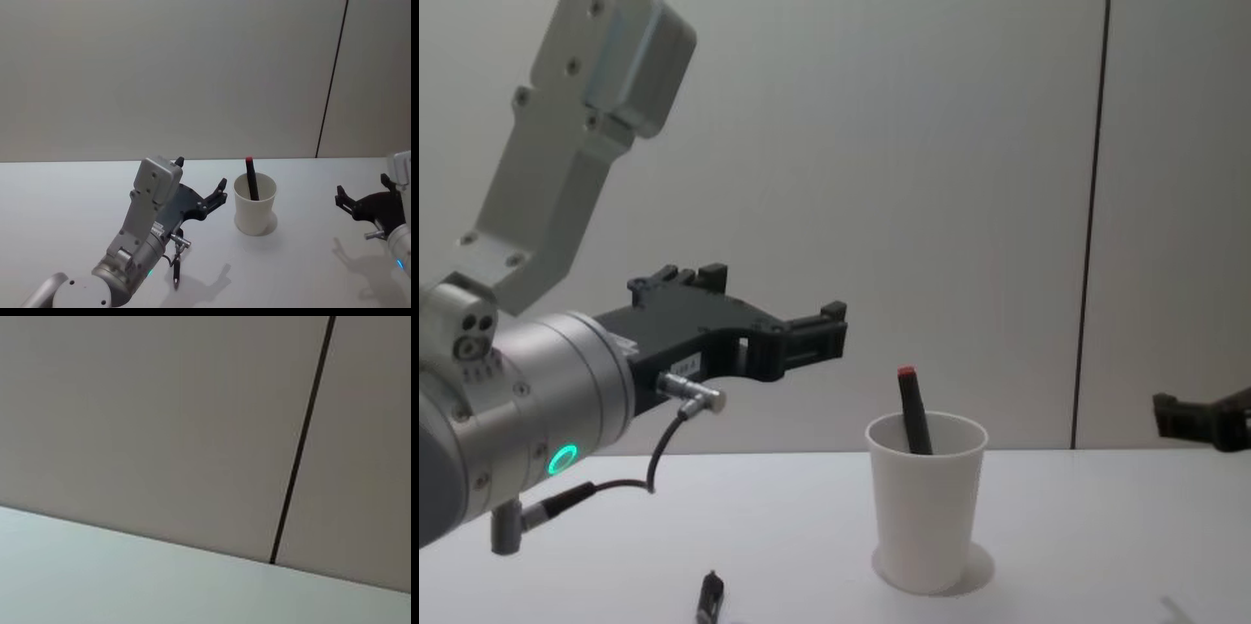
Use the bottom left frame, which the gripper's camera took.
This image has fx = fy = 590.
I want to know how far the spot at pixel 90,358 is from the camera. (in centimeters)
41.1 cm

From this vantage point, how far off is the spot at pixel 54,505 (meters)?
0.475 m

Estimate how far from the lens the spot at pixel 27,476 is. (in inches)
18.4 in

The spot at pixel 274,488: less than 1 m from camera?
yep

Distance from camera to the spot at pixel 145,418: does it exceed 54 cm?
nope

